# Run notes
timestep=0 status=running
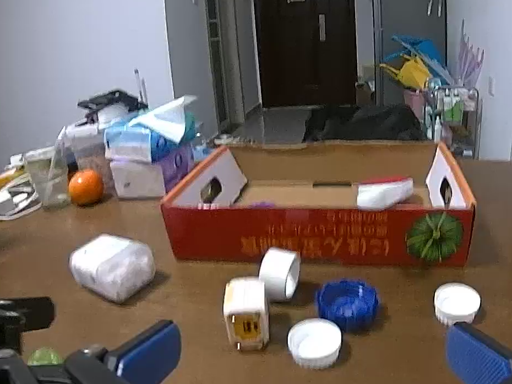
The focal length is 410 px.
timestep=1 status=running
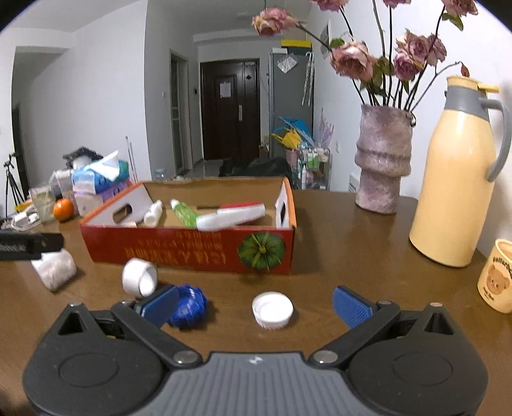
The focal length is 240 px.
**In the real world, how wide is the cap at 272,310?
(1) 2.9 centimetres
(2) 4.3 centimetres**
2

